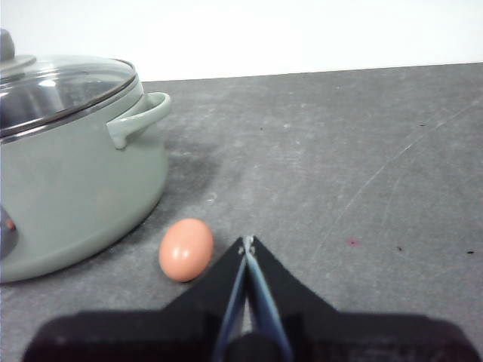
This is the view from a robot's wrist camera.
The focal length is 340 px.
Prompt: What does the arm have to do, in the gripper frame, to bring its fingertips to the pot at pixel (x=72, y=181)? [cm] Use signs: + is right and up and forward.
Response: [-13.5, -2.4, 13.1]

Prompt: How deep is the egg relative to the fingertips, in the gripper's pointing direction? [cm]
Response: 11.5

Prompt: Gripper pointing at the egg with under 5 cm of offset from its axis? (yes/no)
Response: no

